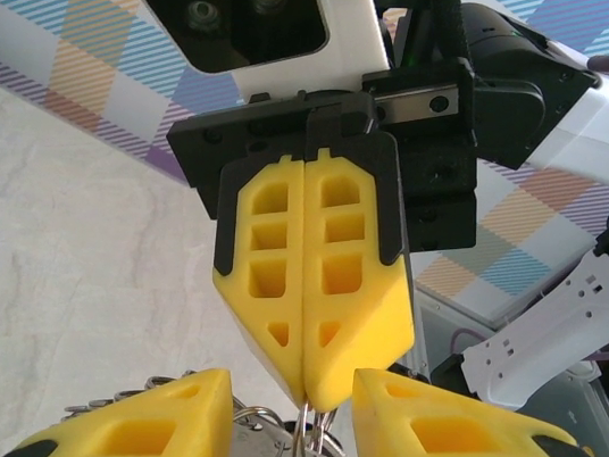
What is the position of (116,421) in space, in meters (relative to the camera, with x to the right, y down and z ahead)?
(-0.030, 0.030, 0.069)

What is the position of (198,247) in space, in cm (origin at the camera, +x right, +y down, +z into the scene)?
(-14.5, 2.5, 60.3)

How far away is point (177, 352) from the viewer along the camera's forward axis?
0.482 meters

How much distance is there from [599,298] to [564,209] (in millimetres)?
385

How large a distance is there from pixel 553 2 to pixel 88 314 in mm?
652

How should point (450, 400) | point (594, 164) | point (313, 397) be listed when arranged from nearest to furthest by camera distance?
point (450, 400)
point (313, 397)
point (594, 164)

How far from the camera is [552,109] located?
0.729 ft

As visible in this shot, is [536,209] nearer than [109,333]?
No

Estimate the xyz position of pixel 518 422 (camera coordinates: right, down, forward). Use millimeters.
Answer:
(33, 30, 69)

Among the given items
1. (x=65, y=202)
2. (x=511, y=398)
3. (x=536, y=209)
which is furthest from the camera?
(x=536, y=209)

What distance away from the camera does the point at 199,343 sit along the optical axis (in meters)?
0.505

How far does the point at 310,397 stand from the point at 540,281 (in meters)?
0.839

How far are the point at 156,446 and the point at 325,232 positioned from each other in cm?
6.4

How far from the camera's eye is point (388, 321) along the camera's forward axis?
10.8 centimetres

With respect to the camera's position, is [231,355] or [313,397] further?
[231,355]

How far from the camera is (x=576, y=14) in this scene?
0.555 metres

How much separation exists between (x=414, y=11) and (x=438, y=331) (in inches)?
25.99

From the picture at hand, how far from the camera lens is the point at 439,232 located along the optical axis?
0.545ft

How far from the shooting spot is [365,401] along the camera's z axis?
0.082 m

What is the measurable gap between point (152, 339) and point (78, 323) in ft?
0.251

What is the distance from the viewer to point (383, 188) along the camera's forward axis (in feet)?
0.383

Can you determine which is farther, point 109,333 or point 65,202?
point 65,202

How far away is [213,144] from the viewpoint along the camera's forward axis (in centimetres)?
15.1
